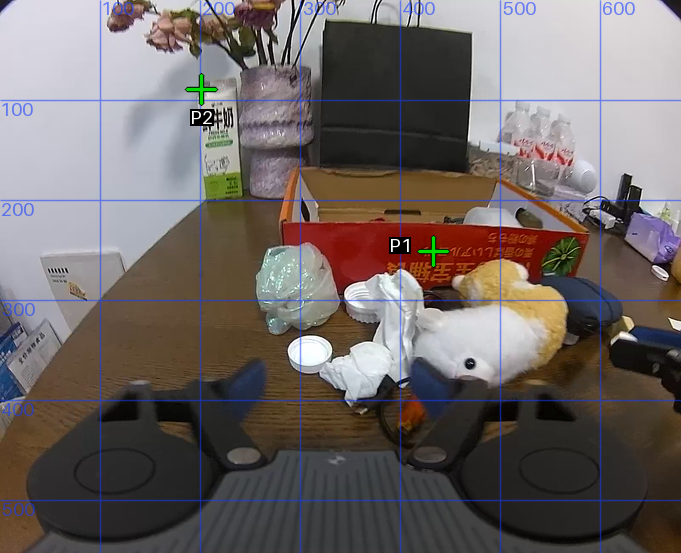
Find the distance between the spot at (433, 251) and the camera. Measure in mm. 269
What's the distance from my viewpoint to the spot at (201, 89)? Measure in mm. 472
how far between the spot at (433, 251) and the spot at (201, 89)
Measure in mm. 517
